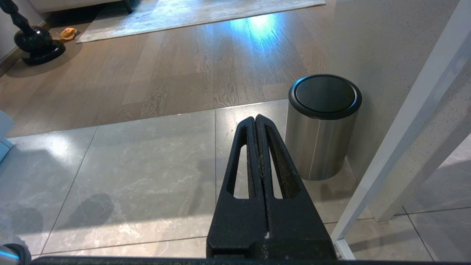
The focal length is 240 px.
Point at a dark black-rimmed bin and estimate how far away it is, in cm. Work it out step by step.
Pixel: (324, 96)
Opposite edges: (287, 117), (350, 136)
Span in the image = √((350 − 287)² + (136 − 117)²) = 66 px
Real span ≈ 19.1 cm
Distance = focal length × real span / span in the image = 240 × 19.1 / 66 = 69.5 cm
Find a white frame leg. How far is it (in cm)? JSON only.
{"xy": [450, 53], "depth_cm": 19.2}
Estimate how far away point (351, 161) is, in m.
0.816
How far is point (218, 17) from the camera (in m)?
1.711
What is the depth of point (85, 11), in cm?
208.7
